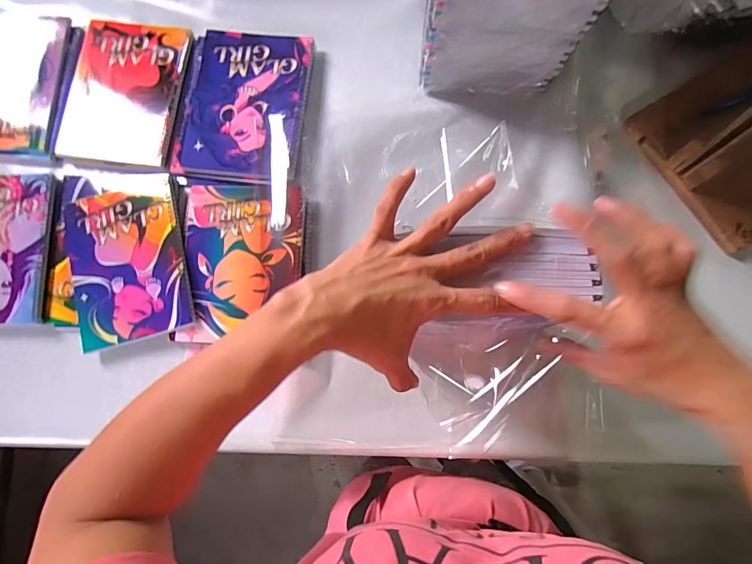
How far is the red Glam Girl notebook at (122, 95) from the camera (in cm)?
52.5
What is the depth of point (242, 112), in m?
0.499
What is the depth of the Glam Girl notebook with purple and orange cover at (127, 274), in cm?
49.2
